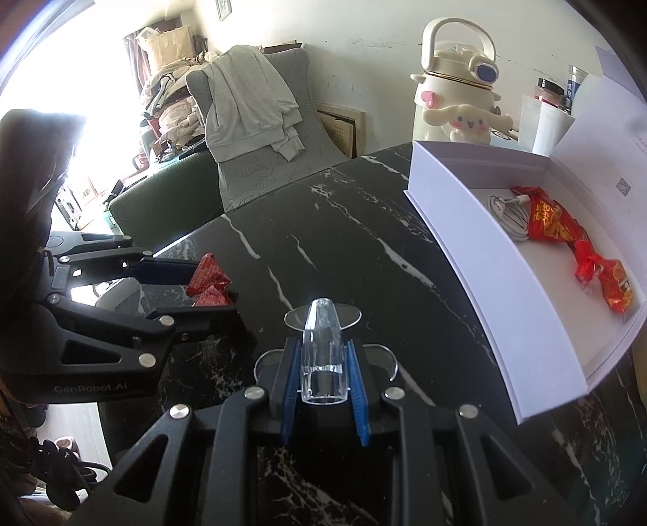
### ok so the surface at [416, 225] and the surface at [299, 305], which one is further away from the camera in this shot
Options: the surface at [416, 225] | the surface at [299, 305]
the surface at [416, 225]

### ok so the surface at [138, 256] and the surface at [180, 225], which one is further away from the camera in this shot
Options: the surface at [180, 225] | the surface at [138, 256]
the surface at [180, 225]

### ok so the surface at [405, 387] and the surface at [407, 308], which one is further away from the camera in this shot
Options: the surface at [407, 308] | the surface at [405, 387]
the surface at [407, 308]

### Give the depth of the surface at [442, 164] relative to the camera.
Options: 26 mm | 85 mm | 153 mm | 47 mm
153 mm

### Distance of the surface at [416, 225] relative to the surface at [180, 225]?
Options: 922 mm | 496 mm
922 mm

